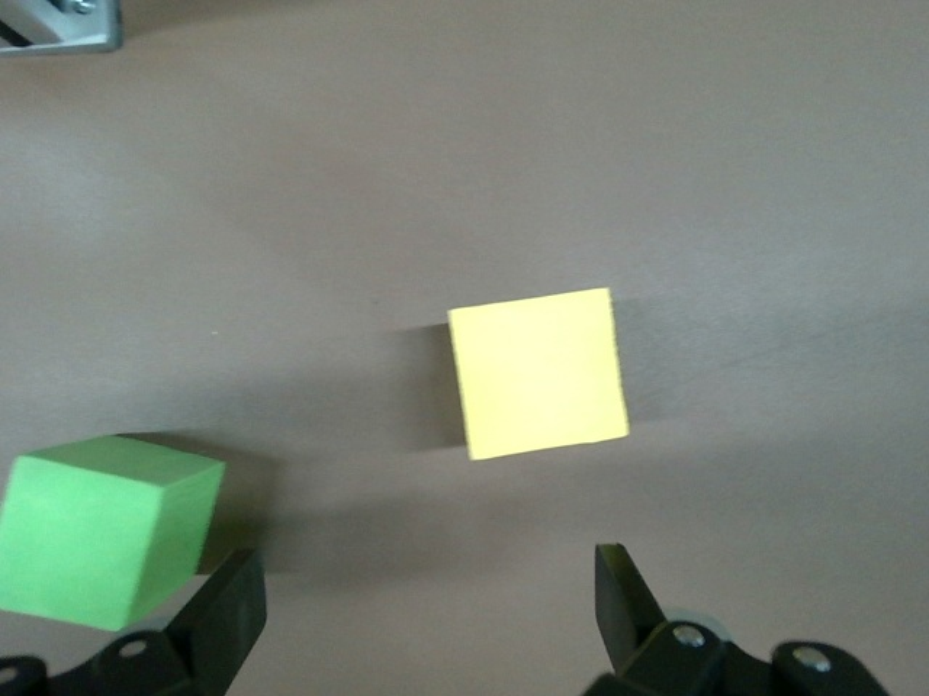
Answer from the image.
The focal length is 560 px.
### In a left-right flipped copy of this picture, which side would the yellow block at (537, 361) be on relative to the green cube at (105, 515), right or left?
left

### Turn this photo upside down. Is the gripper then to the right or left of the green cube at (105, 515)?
left

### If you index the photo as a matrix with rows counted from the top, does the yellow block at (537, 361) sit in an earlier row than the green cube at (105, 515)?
yes

